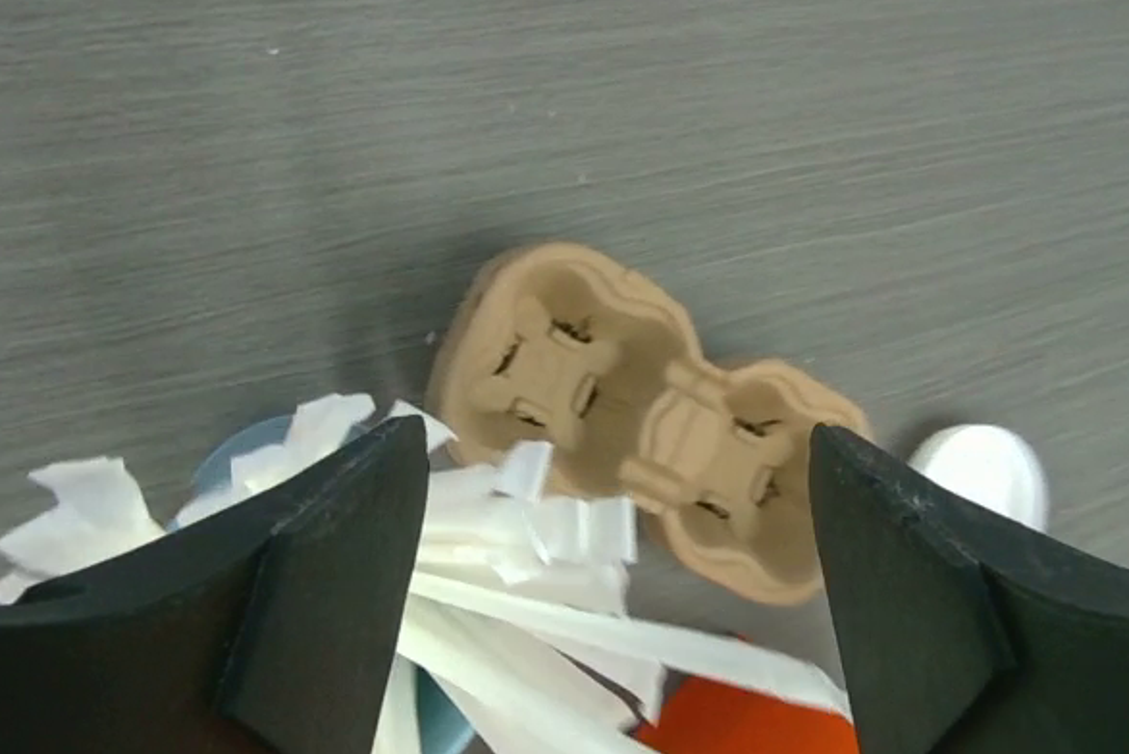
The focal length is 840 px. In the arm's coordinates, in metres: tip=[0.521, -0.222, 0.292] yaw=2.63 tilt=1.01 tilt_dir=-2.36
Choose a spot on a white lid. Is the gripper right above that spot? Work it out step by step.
White lid: pixel (979, 459)
Going straight down, the gripper lands at: (397, 414)
Error right in the image ≈ 0.338 m
Error up in the image ≈ -0.028 m
Image right, in the arm's axes = (cos(yaw), sin(yaw)) = (cos(2.63), sin(2.63)) = (-0.872, 0.490)
Image up, in the arm's axes = (-sin(yaw), cos(yaw)) = (-0.490, -0.872)
Move = error right × image right + error up × image up = 0.338 × (-0.872, 0.490) + (-0.028) × (-0.490, -0.872) = (-0.281, 0.190) m
Target = tip + move = (0.521, -0.222) + (-0.281, 0.190) = (0.240, -0.032) m
Length of the move = √((-0.281)² + 0.190²) = 0.339 m
Lined up (within 0.02 m)? 0.339 ≥ 0.02, so no
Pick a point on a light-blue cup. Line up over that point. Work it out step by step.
Light-blue cup: pixel (446, 729)
Going straight down, the gripper lands at: (397, 414)
Error right in the image ≈ -0.005 m (as if seen from straight overhead; perspective puts the point's pixel right of the landing spot)
Error up in the image ≈ -0.092 m
Image right, in the arm's axes = (cos(yaw), sin(yaw)) = (cos(2.63), sin(2.63)) = (-0.872, 0.490)
Image up, in the arm's axes = (-sin(yaw), cos(yaw)) = (-0.490, -0.872)
Move = error right × image right + error up × image up = -0.005 × (-0.872, 0.490) + (-0.092) × (-0.490, -0.872) = (0.049, 0.078) m
Target = tip + move = (0.521, -0.222) + (0.049, 0.078) = (0.570, -0.144) m
Length of the move = √(0.049² + 0.078²) = 0.092 m
Lined up already (within 0.02 m)? 0.092 ≥ 0.02, so no
